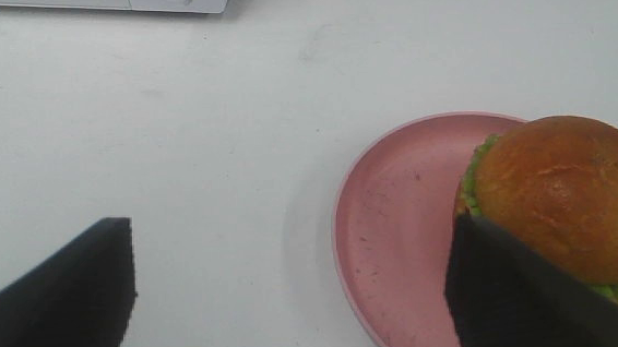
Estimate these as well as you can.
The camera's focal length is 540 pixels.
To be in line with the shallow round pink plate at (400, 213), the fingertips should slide 8.5 cm right.
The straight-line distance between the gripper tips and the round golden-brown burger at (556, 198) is 22.0 cm.
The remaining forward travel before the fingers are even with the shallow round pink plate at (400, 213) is 23.9 cm.
